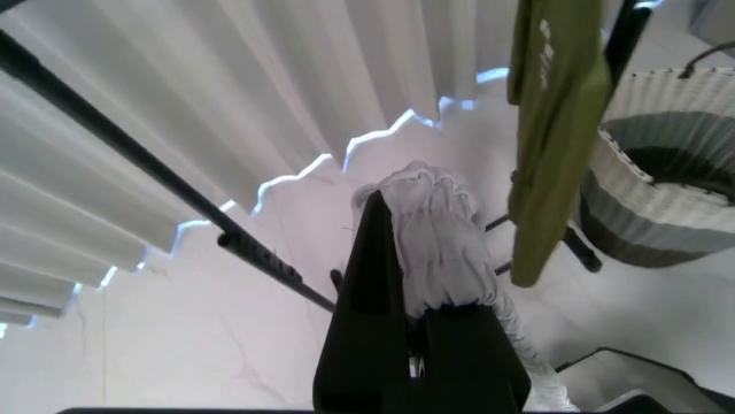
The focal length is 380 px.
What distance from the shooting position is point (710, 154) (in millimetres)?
984

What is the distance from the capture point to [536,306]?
1.110 metres

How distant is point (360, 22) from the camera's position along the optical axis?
109.7 cm

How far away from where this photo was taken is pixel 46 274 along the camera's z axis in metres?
1.355

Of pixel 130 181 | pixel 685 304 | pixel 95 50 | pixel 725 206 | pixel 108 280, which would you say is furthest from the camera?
pixel 108 280

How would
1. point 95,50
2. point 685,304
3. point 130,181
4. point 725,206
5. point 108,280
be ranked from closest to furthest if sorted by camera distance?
point 725,206 < point 95,50 < point 685,304 < point 130,181 < point 108,280

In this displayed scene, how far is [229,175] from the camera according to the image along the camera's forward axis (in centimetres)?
136.0

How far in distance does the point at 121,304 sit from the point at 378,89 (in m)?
1.298

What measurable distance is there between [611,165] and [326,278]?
0.906m

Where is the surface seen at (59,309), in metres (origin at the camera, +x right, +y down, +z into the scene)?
(-1.242, 0.408, 1.500)

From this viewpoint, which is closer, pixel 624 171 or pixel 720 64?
pixel 624 171

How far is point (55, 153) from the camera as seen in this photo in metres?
1.049

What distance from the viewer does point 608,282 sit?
3.579 ft

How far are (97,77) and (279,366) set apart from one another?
0.969 m

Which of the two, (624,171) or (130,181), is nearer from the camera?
(624,171)

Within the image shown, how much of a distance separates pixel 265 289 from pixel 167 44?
2.718ft

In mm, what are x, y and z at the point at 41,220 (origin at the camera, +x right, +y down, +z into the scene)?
(-1021, 34, 1167)

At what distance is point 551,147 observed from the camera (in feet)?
1.507

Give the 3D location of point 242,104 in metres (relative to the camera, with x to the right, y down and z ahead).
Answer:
(-0.385, -0.332, 1.174)

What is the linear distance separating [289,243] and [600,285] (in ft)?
3.383

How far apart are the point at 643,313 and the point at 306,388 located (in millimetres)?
1004

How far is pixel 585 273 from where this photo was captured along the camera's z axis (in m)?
1.118

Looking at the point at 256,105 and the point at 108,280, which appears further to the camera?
the point at 108,280
